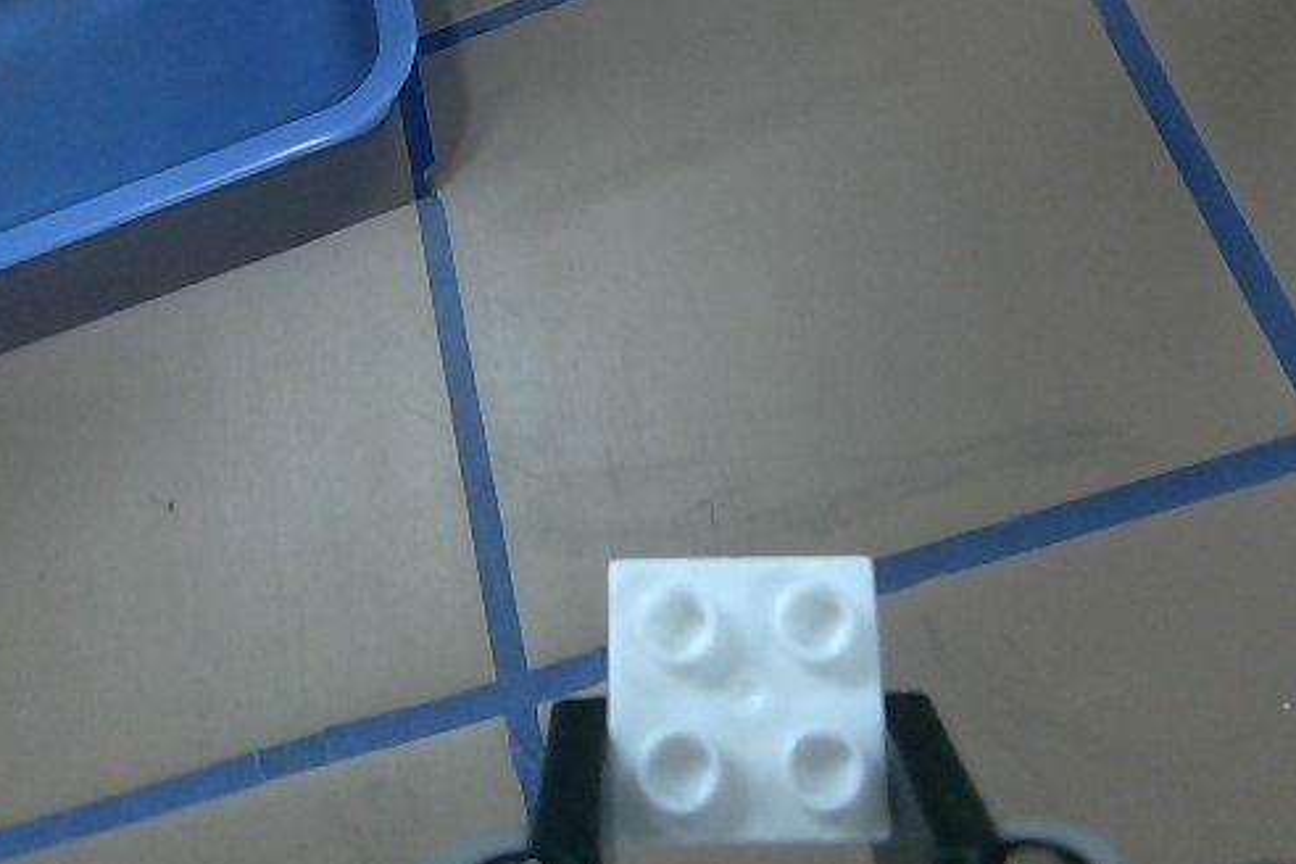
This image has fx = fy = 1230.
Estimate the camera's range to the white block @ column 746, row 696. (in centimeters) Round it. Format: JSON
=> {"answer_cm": 14}
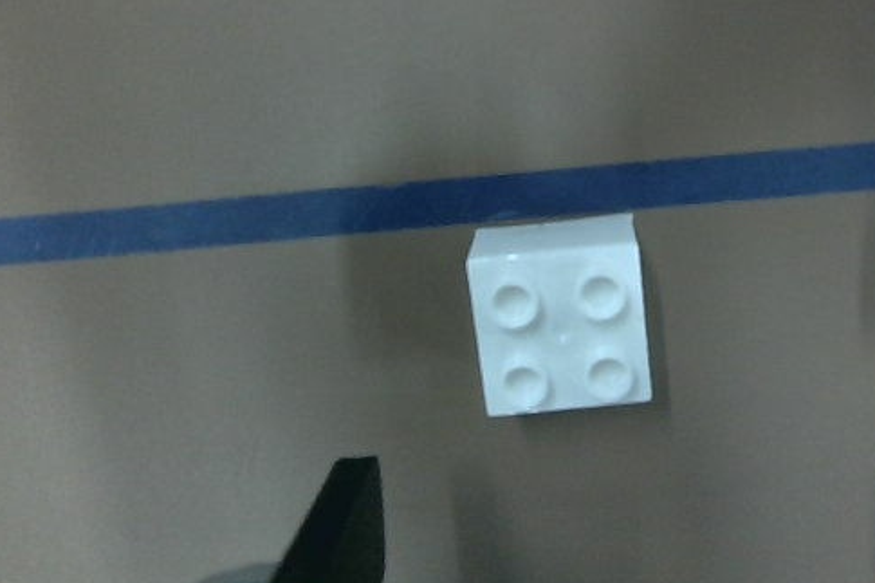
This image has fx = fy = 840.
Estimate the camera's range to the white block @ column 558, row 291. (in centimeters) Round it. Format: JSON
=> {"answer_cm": 16}
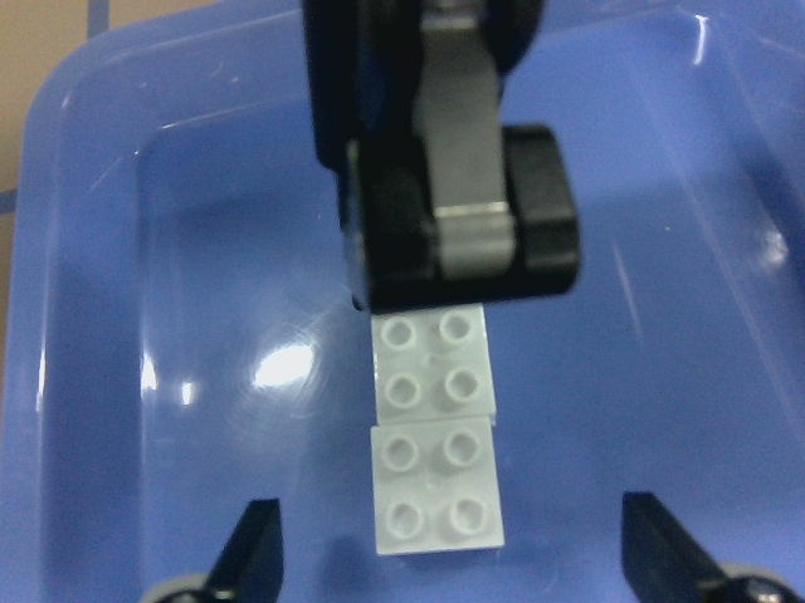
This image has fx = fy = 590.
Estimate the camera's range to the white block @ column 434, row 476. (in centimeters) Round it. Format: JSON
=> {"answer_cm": 15}
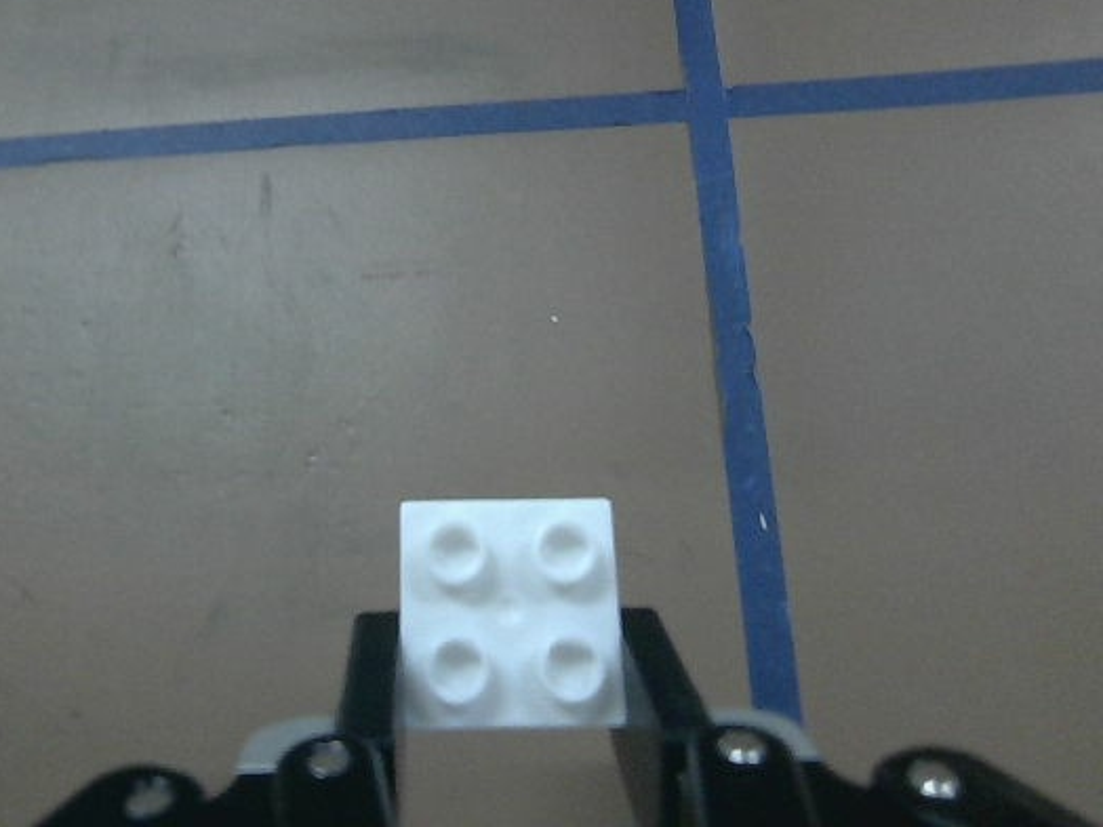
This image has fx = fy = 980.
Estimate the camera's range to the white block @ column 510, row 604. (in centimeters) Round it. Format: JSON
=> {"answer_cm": 14}
